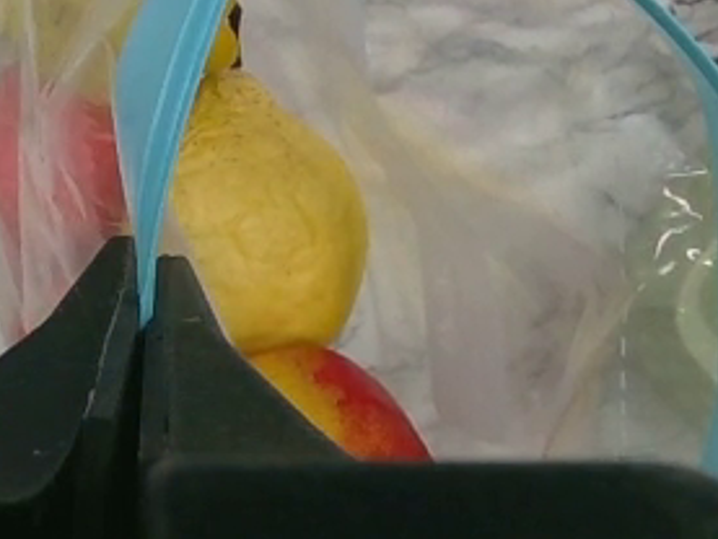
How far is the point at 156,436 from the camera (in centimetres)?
8.1

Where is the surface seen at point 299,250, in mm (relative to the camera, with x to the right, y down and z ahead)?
(-16, -5, 275)

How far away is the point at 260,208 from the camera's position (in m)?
0.273

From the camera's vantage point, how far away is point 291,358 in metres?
0.265

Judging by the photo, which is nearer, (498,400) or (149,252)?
(149,252)

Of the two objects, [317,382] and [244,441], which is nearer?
[244,441]

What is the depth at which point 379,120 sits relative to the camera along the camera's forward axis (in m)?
0.386

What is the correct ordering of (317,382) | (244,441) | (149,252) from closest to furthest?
(244,441) → (149,252) → (317,382)

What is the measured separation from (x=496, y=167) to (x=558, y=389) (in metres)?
0.085

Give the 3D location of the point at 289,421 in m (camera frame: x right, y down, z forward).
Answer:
(-0.006, 0.012, 0.086)

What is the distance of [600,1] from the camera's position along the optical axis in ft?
1.359

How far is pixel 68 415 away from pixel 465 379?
31.4 cm

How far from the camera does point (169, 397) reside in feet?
0.292

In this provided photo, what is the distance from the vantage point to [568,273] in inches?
15.88

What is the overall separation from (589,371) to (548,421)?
2.4 centimetres

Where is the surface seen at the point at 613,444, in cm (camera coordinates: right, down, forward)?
(9.1, 6.3, 40.4)

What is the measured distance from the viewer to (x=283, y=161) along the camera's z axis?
281mm

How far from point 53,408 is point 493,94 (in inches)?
13.12

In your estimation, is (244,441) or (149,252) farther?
(149,252)

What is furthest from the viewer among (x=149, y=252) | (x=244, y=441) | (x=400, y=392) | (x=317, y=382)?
(x=400, y=392)

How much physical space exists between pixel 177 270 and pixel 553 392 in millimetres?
289

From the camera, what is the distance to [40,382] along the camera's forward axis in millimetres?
90

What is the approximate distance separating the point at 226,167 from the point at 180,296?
15.8 cm
